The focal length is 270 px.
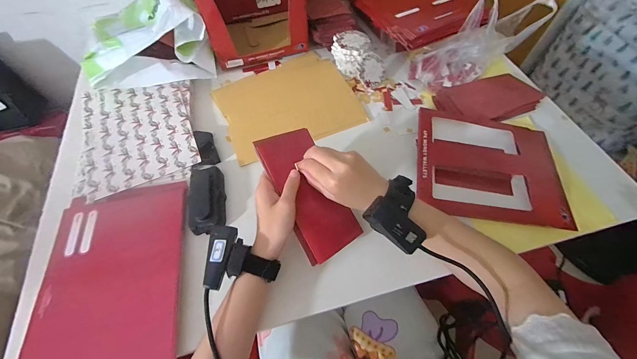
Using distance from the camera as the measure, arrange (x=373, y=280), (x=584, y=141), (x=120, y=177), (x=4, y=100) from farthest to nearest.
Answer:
(x=4, y=100)
(x=584, y=141)
(x=120, y=177)
(x=373, y=280)

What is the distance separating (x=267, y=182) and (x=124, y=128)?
12.85 inches

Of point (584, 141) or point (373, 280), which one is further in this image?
point (584, 141)

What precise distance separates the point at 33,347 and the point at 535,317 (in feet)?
1.859

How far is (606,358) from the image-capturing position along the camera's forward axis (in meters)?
0.230

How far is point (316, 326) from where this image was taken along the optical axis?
0.419m

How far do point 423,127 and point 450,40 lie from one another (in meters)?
0.210

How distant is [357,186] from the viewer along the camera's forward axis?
1.044ft

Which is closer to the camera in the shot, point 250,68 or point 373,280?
point 373,280

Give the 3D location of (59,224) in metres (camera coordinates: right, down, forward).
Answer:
(-0.389, 0.067, 0.402)

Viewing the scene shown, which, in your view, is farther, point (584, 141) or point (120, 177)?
point (584, 141)

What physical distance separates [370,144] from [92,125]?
1.655ft

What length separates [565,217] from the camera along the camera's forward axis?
1.356 feet

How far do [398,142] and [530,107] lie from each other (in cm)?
28.0

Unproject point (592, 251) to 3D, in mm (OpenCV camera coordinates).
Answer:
(1104, 292, 1081)

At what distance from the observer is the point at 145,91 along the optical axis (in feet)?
1.717

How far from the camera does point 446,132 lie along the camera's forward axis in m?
0.480

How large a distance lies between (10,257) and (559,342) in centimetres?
84.9

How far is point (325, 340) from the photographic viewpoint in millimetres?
418

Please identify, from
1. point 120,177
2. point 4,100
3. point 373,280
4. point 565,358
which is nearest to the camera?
point 565,358

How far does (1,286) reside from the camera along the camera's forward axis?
1.568ft

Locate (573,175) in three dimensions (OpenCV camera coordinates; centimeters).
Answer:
(43.1, -0.7, 45.2)

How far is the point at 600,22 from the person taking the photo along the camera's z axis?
3.186 feet
